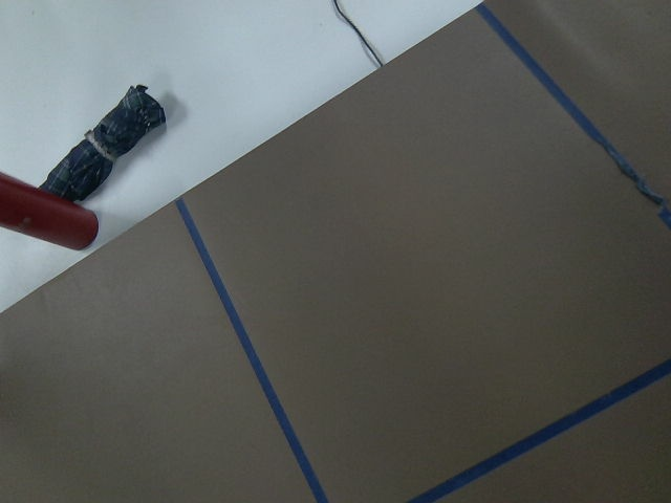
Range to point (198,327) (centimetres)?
52.2
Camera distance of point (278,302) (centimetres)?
50.7
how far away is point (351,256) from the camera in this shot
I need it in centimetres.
49.9
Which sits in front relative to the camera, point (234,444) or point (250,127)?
point (234,444)
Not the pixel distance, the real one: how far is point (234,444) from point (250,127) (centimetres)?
41.6
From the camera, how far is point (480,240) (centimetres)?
47.2
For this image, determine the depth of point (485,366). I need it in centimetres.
44.5
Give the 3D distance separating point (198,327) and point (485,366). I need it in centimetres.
29.5
